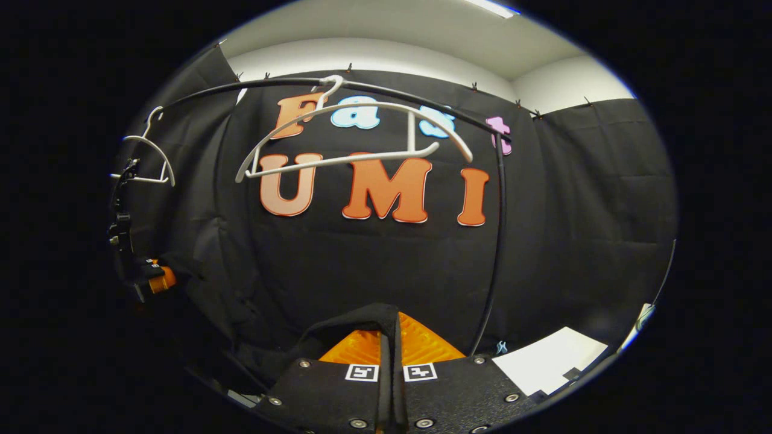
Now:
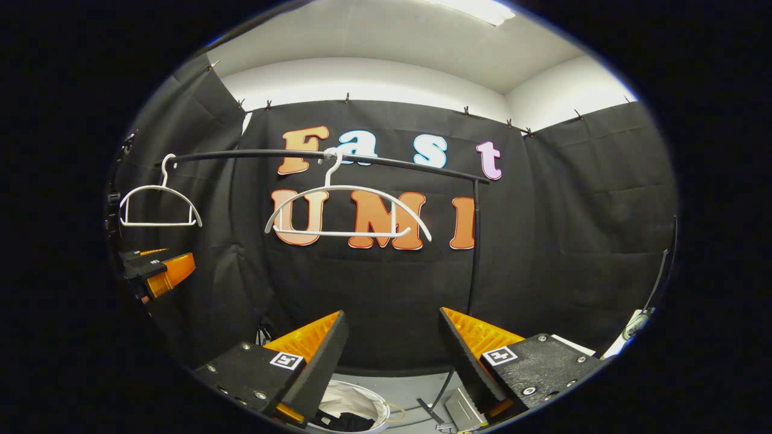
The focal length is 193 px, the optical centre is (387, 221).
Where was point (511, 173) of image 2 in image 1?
[521, 151]
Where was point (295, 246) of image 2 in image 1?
[282, 217]
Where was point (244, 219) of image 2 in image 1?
[229, 189]
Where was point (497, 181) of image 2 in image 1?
[507, 156]
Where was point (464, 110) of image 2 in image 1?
[472, 85]
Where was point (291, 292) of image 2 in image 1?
[276, 272]
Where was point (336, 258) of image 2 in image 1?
[328, 232]
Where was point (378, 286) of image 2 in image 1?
[375, 265]
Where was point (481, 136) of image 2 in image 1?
[490, 111]
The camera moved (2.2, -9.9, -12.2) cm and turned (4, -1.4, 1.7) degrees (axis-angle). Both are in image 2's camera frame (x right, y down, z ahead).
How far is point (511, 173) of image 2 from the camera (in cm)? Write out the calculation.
Same point in image 1: (521, 151)
Lens distortion: too large to triangulate
Depth ≈ 104.0 cm
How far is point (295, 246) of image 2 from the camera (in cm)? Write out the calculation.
Same point in image 1: (282, 217)
Lens distortion: too large to triangulate
Depth ≈ 95.5 cm
